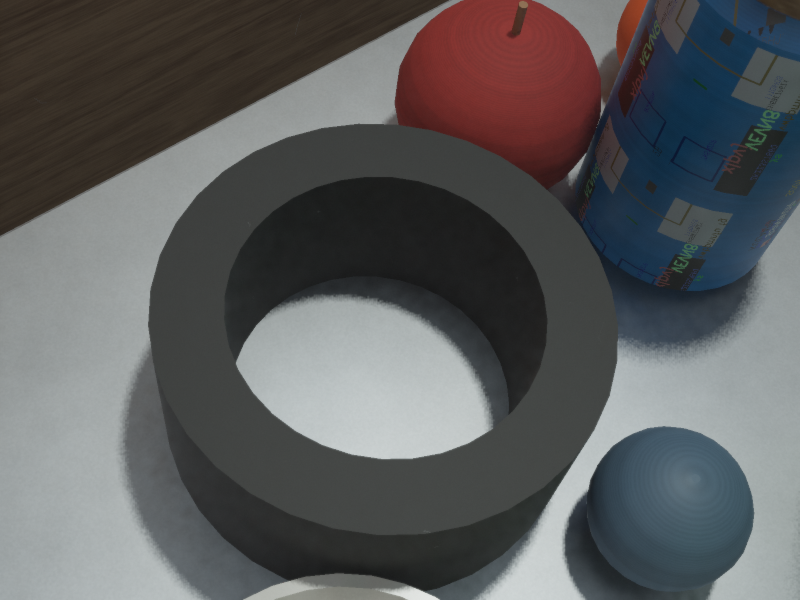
Which of point (x=165, y=151) and the ball @ (x=670, y=509) is at the greater distance from the camera?
Answer:
Point (x=165, y=151)
From this vantage point, how far off is point (x=461, y=390)?
Answer:
0.302 m
How far is point (x=227, y=212) from me, looking through this camera?
Answer:
0.266 m
From the camera, how far is point (x=726, y=76)?
Answer:
0.249 m
Tell me: point (x=15, y=308) or point (x=637, y=517), which is nearer the camera?
Answer:
Point (x=637, y=517)
